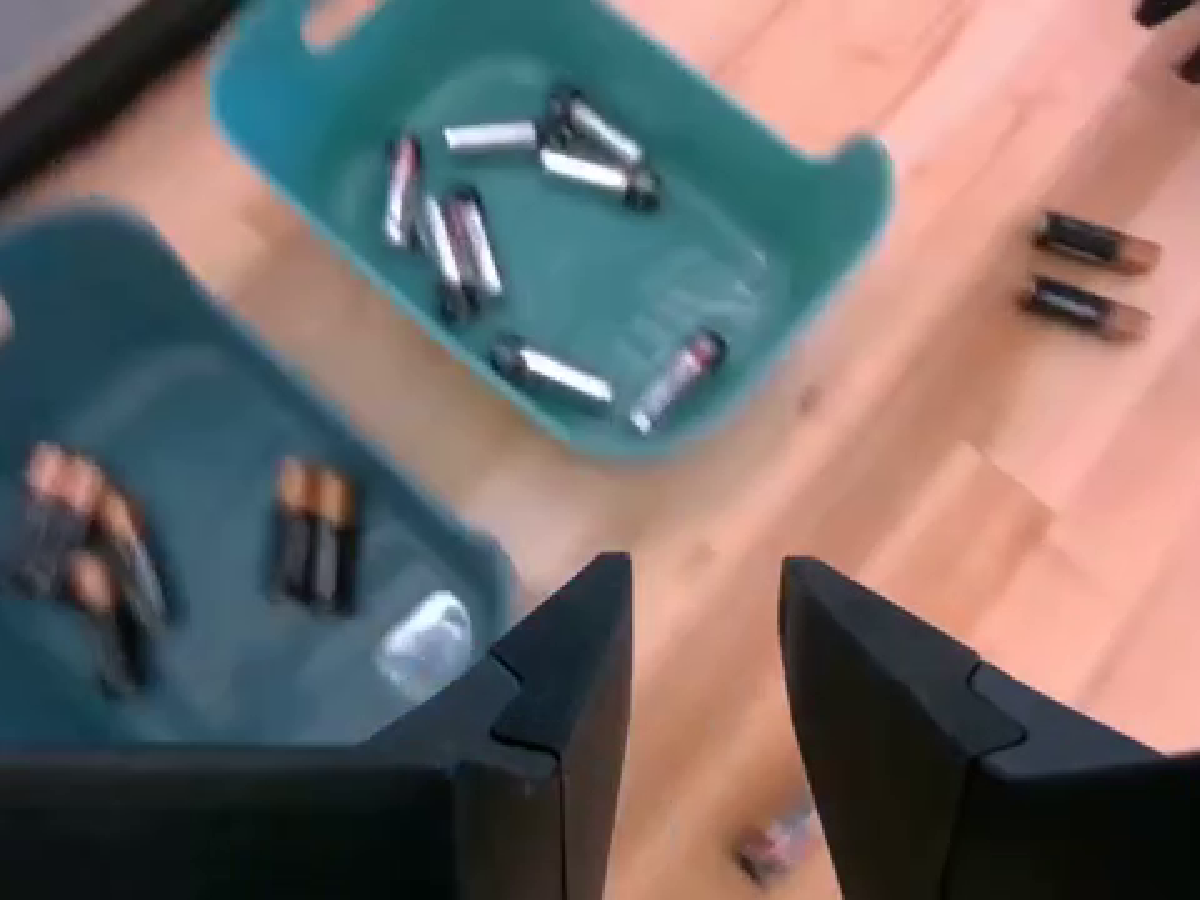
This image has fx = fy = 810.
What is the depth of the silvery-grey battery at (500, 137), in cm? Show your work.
Physical size ≈ 3.7 cm
Edges: (446, 140), (538, 135)
Size in pixels = sqrt((538 - 446)^2 + (140 - 135)^2) = 92 px
Distance from the camera = focal length * physical size / size in pixels = 810 * 3.7 / 92 = 32.6 cm
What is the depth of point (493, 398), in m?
0.313
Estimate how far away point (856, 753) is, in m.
0.079
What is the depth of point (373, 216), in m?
0.325
